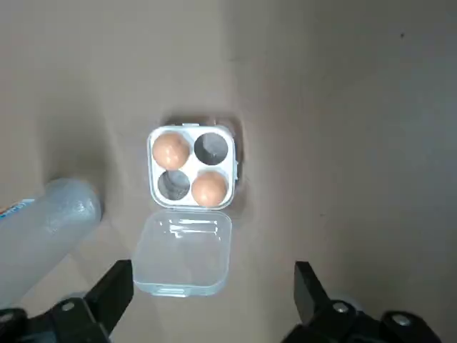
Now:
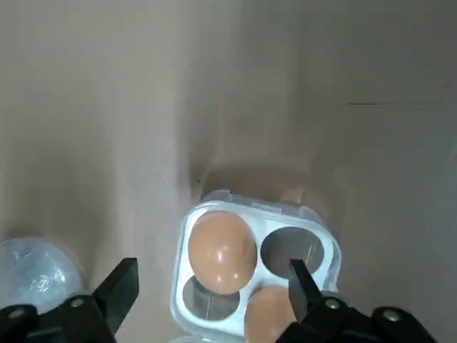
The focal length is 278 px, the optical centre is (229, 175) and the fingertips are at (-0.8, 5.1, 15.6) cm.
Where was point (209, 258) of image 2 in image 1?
[162, 153]
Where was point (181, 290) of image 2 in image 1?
[156, 183]
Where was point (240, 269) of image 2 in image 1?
[178, 154]
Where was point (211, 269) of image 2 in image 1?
[164, 158]
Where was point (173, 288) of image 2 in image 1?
[151, 182]
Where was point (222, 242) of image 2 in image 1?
[168, 144]
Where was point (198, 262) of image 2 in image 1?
[157, 156]
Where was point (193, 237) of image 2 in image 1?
[153, 146]
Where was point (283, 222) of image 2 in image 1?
[202, 131]
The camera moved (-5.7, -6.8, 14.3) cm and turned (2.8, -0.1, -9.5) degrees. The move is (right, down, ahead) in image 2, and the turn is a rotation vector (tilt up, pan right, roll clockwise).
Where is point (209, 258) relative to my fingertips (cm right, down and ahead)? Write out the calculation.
Same point in image 1: (162, 153)
Lens distortion: small
With the camera's turn undone = (162, 153) rotated by (-2.8, 0.1, 9.5) degrees = (166, 156)
Shift in y = 156 - 258 = -102 px
Pixels from centre = 156 - 175 = -19 px
Depth = (focal length × move down - pixels from centre × move ahead) / shift = (278 × (-6.8) - (-19) × 14.3) / (-102) = (-1890.4 - (-271.7)) / (-102) = -1618.7 / (-102) = 15.9 cm
Right of the camera = (x - centre x) × depth / focal length = (209 - 229) × 15.9 / 278 = -1.1 cm
Down from the camera = (y - centre y) × depth / focal length = (258 - 175) × 15.9 / 278 = 4.7 cm
From the fingertips = (right, down, depth) - fingertips = (-1.1, 4.7, 15.9) - (-0.8, 5.1, 15.6) = (-0.3, -0.4, 0.3) cm
Would closing now pinch that exact spot? yes
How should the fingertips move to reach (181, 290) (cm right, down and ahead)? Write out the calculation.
Same point in image 1: (156, 183)
Lens distortion: small
With the camera's turn undone = (156, 183) rotated by (-2.8, 0.1, 9.5) degrees = (155, 184)
Shift in y = 184 - 290 = -106 px
Pixels from centre = 184 - 175 = 9 px
Depth = (focal length × move down - pixels from centre × move ahead) / shift = (278 × (-6.8) - 9 × 14.3) / (-106) = (-1890.4 - 128.7) / (-106) = -2019.1 / (-106) = 19.0 cm
Right of the camera = (x - centre x) × depth / focal length = (181 - 229) × 19.0 / 278 = -3.3 cm
Down from the camera = (y - centre y) × depth / focal length = (290 - 175) × 19.0 / 278 = 7.9 cm
From the fingertips = (right, down, depth) - fingertips = (-3.3, 7.9, 19.0) - (-0.8, 5.1, 15.6) = (-2.5, 2.8, 3.4) cm
Would closing now pinch that exact spot? no
